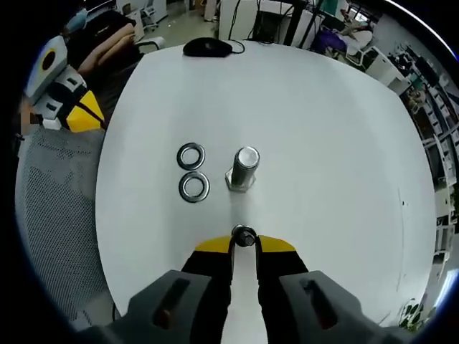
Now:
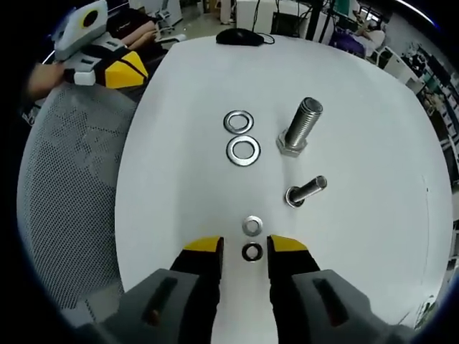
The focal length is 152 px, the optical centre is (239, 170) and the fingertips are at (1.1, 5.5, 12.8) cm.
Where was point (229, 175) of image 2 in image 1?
[181, 211]
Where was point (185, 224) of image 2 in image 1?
[150, 249]
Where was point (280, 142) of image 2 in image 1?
[227, 180]
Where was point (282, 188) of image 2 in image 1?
[230, 223]
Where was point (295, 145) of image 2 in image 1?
[242, 184]
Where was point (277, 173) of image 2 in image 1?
[225, 209]
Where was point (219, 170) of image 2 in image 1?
[172, 206]
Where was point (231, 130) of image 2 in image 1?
[184, 166]
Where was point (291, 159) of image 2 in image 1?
[239, 195]
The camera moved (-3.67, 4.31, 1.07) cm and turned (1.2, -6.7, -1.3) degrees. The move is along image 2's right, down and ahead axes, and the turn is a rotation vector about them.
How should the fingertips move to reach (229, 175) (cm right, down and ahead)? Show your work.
Same point in image 1: (181, 211)
Lens distortion: too large to triangulate
Depth by eye: about 15.1 cm
Right of the camera = (x - centre x) * depth / focal length = (229 - 239) * 15.1 / 152 = -1.0 cm
Down from the camera = (y - centre y) * depth / focal length = (175 - 170) * 15.1 / 152 = 0.5 cm
Offset = (right, down, depth) - fingertips = (-1.0, 0.5, 15.1) - (1.1, 5.5, 12.8) = (-2.1, -5.0, 2.3) cm
Would closing now pinch that exact spot? no
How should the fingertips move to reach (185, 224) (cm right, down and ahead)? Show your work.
Same point in image 1: (150, 249)
Lens distortion: too large to triangulate
Depth by eye: about 13.4 cm
Right of the camera: about -5.3 cm
Down from the camera: about 5.3 cm
Offset = (right, down, depth) - fingertips = (-5.3, 5.3, 13.4) - (1.1, 5.5, 12.8) = (-6.4, -0.2, 0.6) cm
Would closing now pinch that exact spot? no
